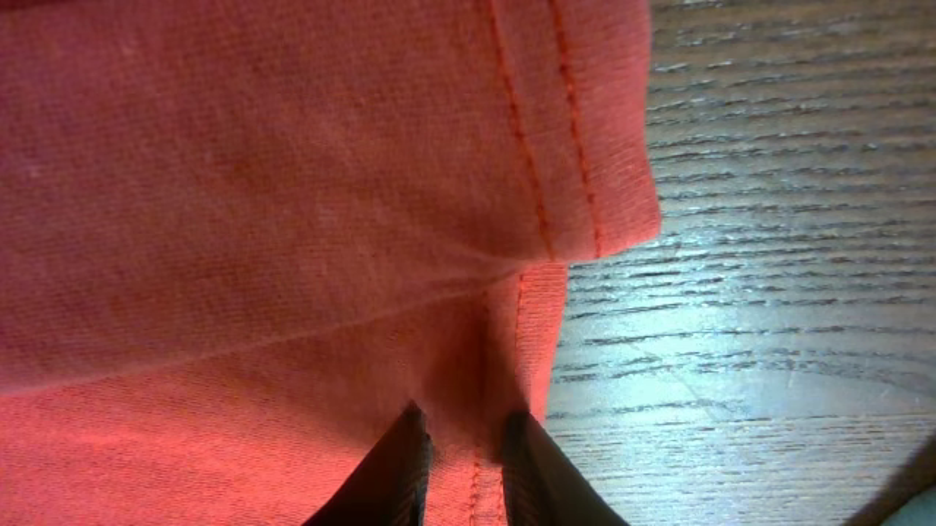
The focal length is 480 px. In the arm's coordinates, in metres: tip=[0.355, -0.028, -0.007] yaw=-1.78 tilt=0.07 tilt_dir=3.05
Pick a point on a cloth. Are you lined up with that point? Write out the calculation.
Cloth: pixel (316, 177)
Going straight down, the gripper lands at: (462, 433)
Offset right in the image ≈ -0.021 m
Offset up in the image ≈ 0.054 m
Image right, in the arm's axes = (cos(yaw), sin(yaw)) = (cos(-1.78), sin(-1.78)) = (-0.208, -0.978)
Image up, in the arm's axes = (-sin(yaw), cos(yaw)) = (0.978, -0.208)
Move = offset right × image right + offset up × image up = -0.021 × (-0.208, -0.978) + 0.054 × (0.978, -0.208) = (0.057, 0.009) m
Goal = tip + move = (0.355, -0.028) + (0.057, 0.009) = (0.412, -0.019) m
Distance to move = √(0.057² + 0.009²) = 0.058 m
Lined up (within 0.02 m)? 0.058 ≥ 0.02, so no
